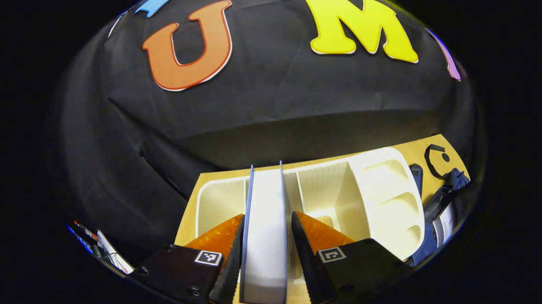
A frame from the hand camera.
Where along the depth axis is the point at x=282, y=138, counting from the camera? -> Approximately 15.6 inches
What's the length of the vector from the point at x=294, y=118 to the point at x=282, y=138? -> Approximately 2.9 inches
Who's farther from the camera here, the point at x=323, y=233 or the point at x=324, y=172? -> The point at x=324, y=172
